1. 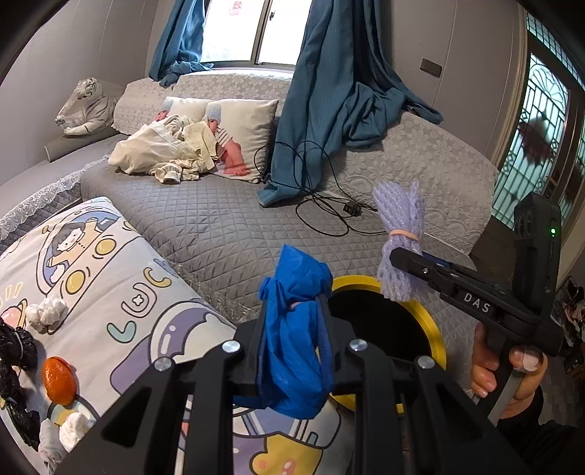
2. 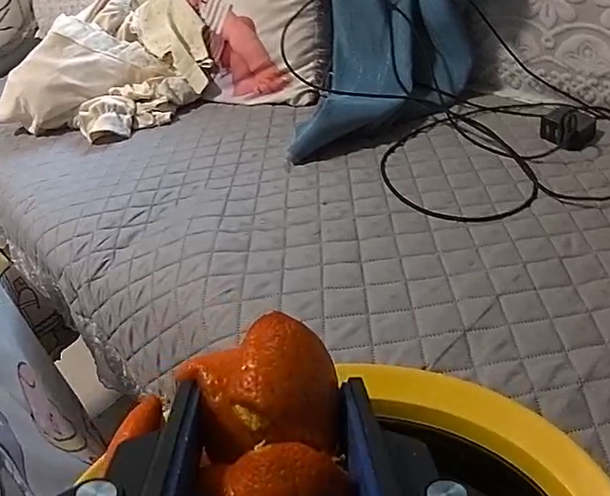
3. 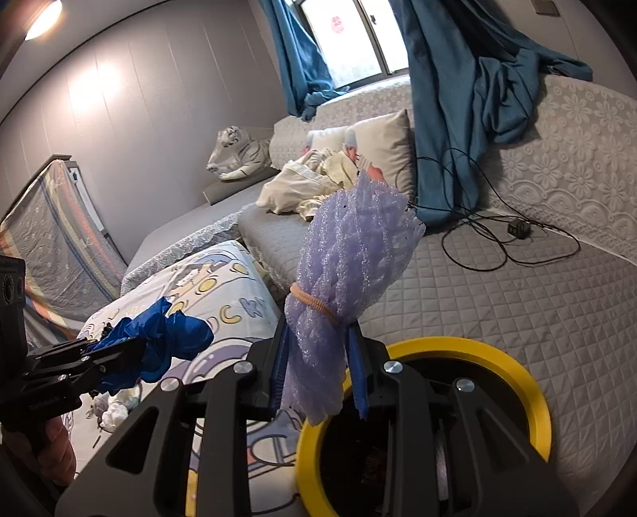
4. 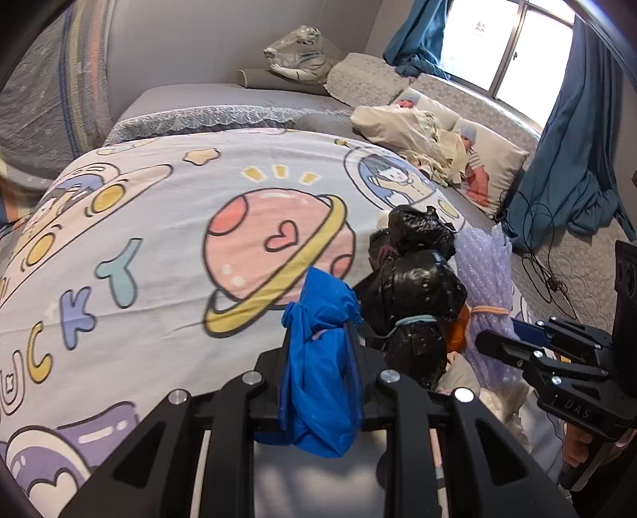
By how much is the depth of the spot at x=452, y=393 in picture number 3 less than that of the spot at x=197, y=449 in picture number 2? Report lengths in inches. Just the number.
1.4
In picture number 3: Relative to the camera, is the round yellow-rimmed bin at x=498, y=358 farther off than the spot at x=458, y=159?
Nope
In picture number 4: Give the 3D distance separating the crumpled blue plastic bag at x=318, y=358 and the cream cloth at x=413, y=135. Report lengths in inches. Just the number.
39.3
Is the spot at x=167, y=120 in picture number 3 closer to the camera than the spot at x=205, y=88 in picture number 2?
Nope
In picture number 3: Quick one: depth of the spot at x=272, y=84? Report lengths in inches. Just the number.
81.7
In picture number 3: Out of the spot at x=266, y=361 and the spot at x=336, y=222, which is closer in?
spot at x=266, y=361
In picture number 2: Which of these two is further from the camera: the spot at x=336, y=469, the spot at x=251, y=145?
spot at x=251, y=145
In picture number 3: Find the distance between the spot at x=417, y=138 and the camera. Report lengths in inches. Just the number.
28.9
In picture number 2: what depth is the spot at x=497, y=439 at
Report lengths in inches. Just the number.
8.9
